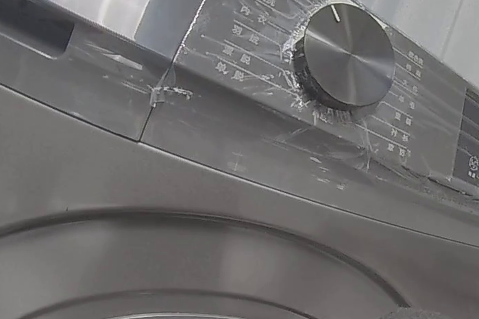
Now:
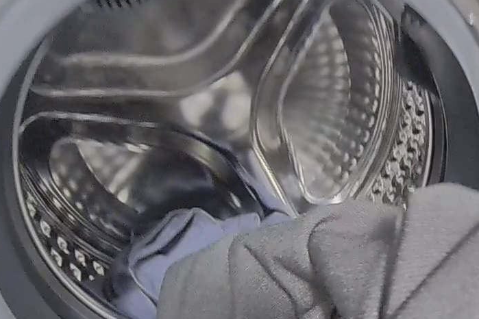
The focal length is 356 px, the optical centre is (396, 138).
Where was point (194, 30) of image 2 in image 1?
hidden
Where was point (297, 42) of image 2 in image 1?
hidden
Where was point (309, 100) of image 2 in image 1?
hidden
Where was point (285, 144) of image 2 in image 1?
out of view
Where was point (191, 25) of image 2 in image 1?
hidden
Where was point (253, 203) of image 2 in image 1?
out of view
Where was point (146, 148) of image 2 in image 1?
out of view
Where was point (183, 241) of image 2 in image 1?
out of view
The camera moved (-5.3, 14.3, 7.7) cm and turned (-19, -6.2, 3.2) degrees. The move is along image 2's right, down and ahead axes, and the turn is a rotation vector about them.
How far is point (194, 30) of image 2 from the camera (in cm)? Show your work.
Same point in image 1: hidden, so can't triangulate
Depth ≈ 35.4 cm
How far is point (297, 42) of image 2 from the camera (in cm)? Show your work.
Same point in image 1: hidden, so can't triangulate
Depth ≈ 42.7 cm
